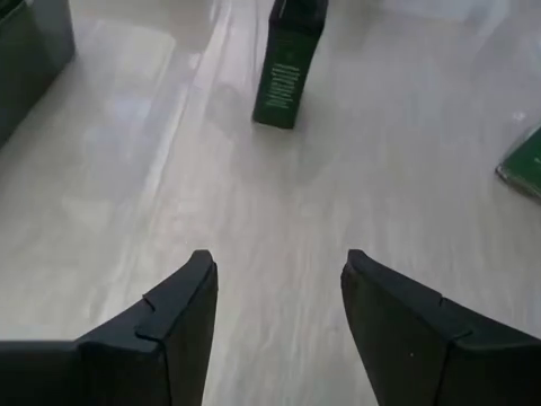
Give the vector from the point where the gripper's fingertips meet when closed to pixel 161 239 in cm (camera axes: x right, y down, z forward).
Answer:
(-6.5, 0.1, 9.8)

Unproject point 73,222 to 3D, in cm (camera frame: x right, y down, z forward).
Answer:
(-11.5, 1.2, 20.5)

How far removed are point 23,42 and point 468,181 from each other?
0.316 meters

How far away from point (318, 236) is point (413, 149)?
110 millimetres

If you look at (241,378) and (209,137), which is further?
(209,137)

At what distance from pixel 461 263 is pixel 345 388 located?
106mm

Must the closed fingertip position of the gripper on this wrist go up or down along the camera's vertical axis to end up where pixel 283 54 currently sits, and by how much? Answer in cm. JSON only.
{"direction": "up", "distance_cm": 10.7}

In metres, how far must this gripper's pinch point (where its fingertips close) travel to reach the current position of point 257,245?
0.105

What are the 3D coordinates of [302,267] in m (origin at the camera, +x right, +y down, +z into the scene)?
(0.018, 0.037, 0.210)

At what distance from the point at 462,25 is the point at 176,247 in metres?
0.376

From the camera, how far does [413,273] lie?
218 mm

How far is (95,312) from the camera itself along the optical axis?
179 mm

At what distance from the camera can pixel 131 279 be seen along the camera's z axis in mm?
192

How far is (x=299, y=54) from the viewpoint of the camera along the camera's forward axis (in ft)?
0.704

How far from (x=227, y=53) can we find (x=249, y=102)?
0.210ft

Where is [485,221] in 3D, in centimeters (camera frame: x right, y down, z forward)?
(13.9, 1.2, 24.7)

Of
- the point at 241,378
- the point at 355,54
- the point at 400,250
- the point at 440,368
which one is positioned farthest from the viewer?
the point at 355,54

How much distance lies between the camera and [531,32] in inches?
15.68

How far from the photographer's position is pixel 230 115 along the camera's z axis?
0.271 metres

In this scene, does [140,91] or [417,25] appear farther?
[417,25]

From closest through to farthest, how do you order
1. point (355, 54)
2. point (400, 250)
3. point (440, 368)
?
1. point (440, 368)
2. point (400, 250)
3. point (355, 54)

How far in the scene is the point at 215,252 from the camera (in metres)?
0.208

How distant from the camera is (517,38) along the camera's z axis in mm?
387

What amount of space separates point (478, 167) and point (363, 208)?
0.101 m

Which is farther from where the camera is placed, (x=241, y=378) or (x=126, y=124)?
(x=126, y=124)

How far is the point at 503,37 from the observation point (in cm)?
38.6

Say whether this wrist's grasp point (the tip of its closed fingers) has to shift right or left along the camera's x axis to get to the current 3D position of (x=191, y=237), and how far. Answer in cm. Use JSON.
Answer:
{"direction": "left", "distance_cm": 4.9}
